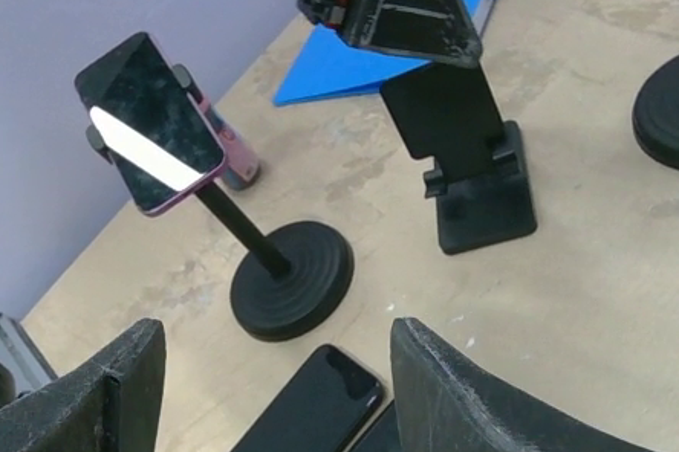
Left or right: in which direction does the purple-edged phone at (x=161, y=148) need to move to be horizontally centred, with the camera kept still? right
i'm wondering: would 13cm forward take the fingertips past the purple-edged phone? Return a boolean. false
